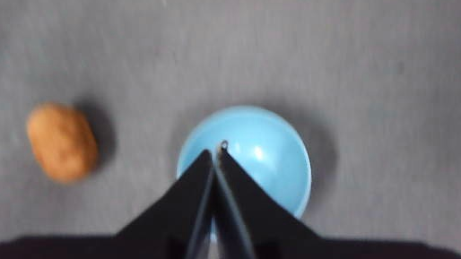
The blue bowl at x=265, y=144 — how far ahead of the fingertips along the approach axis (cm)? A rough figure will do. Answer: I'd say 23 centimetres.
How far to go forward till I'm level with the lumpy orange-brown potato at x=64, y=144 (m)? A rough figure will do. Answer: Close to 0.25 metres.
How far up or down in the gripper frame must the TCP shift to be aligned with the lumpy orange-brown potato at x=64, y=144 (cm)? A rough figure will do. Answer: The gripper should go 14 centimetres down.
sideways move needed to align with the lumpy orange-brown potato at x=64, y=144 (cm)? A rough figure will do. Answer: 16 centimetres to the left.
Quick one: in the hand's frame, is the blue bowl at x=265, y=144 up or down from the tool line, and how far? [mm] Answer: It's 127 millimetres down.
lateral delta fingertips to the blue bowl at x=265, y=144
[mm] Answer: Maybe 47 millimetres to the right.
